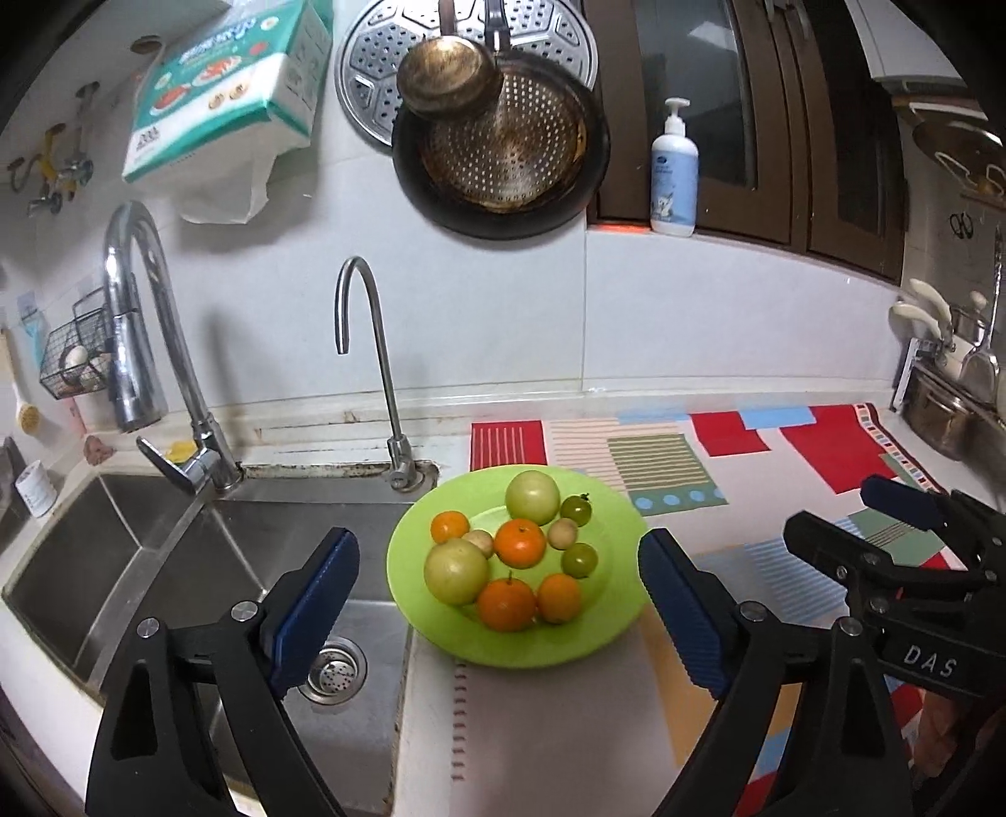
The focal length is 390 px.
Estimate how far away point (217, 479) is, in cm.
41.9
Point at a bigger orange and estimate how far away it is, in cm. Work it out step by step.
Position in the image: (519, 540)
Edges: (494, 543), (546, 543)
Apparent size = 546 - 494 = 52 px
Actual size ≈ 4.0 cm
Distance from the camera = focal length · actual size / apparent size = 390 · 4.0 / 52 = 30.0 cm
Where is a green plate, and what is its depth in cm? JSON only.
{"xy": [613, 591], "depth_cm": 26.4}
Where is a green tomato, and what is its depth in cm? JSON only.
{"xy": [581, 557], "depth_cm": 27.9}
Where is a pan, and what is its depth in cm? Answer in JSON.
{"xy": [519, 168], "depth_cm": 31.5}
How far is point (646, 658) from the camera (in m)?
0.221
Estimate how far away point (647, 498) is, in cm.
36.8
